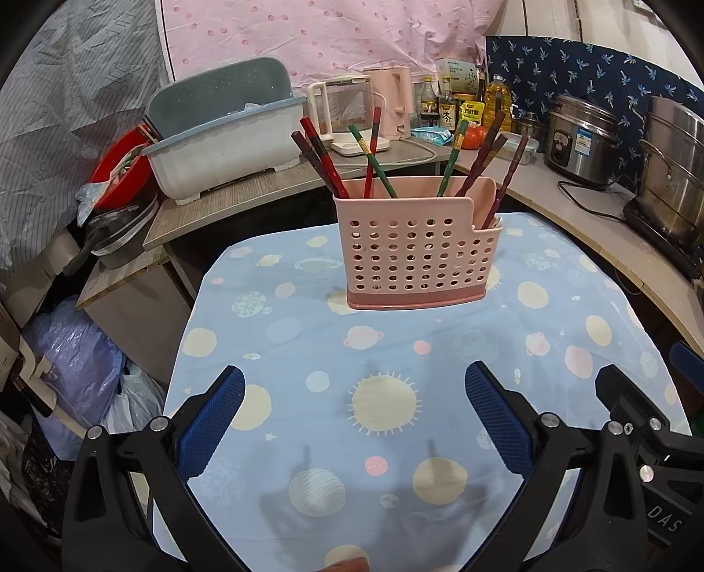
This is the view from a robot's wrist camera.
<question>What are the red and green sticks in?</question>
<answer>The pink perforated basket</answer>
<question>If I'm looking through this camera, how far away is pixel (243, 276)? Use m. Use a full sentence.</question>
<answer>In camera coordinates, pixel (243, 276) has a depth of 0.406 meters.</answer>
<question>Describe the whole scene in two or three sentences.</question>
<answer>A gripper with two blue-padded jaws reaches over a table covered with a light blue cloth patterned with dots and planets. A pink perforated basket holding red and green chopstick-like sticks stands on the table. Behind it, counters hold plastic tubs, bottles, a pink kettle-like appliance and metal pots, with a patterned pink cloth hanging at the back.</answer>
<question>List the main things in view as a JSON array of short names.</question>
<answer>["gripper jaws", "blue patterned tablecloth", "pink perforated basket", "red and green sticks", "plastic tubs", "red basin", "pink kettle-like appliance", "bottles", "metal pots", "pink patterned cloth", "plastic bags"]</answer>
